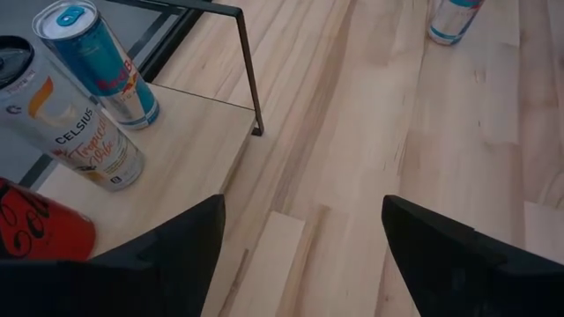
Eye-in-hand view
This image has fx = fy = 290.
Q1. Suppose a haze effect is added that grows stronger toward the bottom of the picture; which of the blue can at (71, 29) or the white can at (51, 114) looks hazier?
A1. the white can

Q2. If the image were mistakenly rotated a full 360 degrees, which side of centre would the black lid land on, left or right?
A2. left

